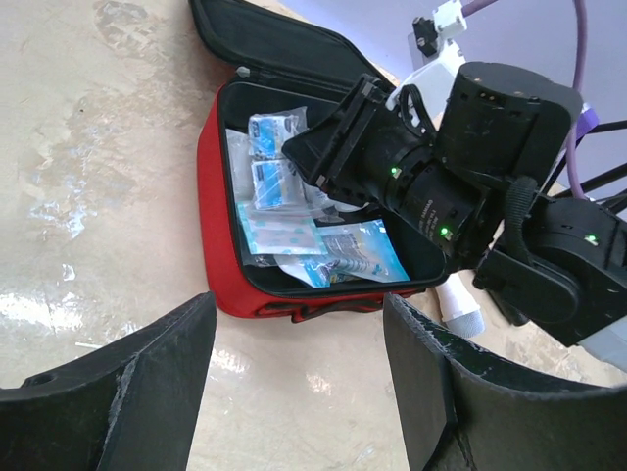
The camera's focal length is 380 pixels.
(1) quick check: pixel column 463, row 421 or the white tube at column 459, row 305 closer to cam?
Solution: pixel column 463, row 421
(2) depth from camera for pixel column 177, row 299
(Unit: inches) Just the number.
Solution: 13.8
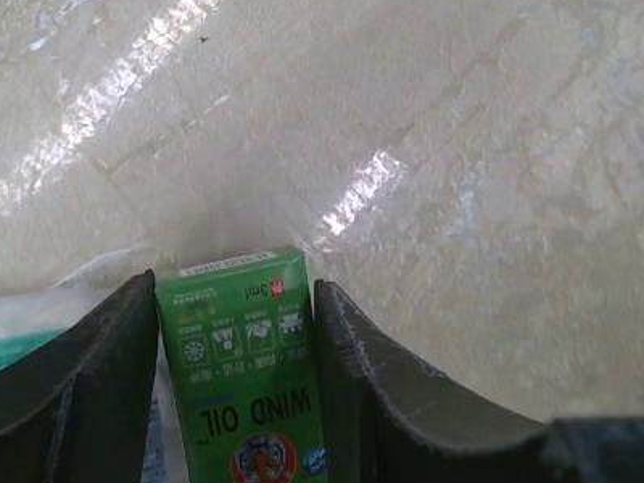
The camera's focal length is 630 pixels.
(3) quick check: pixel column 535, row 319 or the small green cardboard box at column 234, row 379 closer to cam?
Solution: small green cardboard box at column 234, row 379
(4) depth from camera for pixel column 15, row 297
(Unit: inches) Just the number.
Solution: 6.0
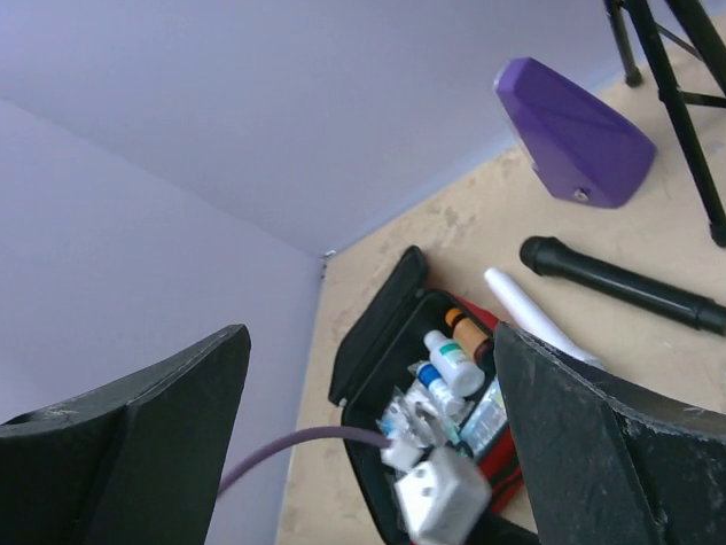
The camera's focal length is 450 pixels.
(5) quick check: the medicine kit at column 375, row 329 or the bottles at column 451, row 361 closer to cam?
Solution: bottles
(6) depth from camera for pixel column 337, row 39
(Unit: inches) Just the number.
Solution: 25.7
